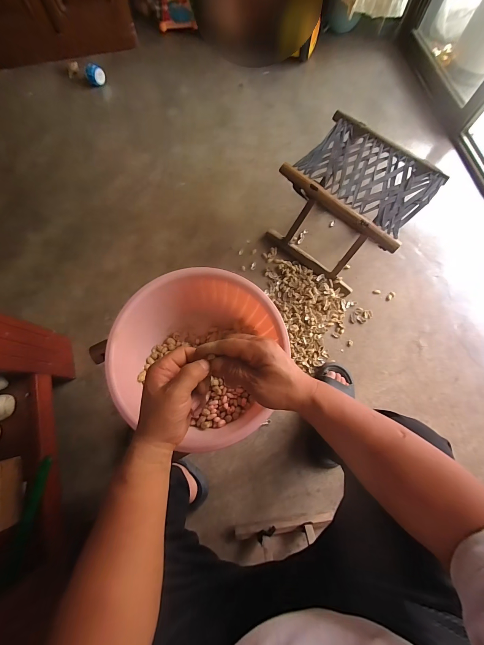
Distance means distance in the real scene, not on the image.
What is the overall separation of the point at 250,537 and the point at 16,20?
1.908m

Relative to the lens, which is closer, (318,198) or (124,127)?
(318,198)

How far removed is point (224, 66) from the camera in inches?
43.08

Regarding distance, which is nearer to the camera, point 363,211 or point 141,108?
point 363,211

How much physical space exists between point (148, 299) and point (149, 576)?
378mm

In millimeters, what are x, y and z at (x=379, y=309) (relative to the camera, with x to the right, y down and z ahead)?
(455, -45, 882)

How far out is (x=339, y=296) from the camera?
87.4 centimetres

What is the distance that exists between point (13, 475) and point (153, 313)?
478 millimetres

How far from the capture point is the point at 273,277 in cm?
90.7

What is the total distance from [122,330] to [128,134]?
0.992 meters

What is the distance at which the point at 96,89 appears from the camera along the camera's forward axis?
1070 mm

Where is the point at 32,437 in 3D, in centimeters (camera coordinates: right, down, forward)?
(-49.2, 26.9, 62.5)

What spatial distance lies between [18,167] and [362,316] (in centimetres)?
137.5

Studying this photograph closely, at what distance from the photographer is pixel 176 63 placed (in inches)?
42.54

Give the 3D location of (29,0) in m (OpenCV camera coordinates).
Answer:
(-0.757, -1.149, 0.950)

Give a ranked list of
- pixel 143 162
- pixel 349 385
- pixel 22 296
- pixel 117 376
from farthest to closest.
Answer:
pixel 143 162 → pixel 22 296 → pixel 349 385 → pixel 117 376

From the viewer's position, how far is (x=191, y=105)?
3.485 feet

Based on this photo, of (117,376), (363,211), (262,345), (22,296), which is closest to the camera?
(262,345)

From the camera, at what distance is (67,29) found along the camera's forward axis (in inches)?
40.54

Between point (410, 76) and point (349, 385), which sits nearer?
point (349, 385)

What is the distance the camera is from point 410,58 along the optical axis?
1090 mm

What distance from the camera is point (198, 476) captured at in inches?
28.36

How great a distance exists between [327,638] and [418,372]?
2.381ft
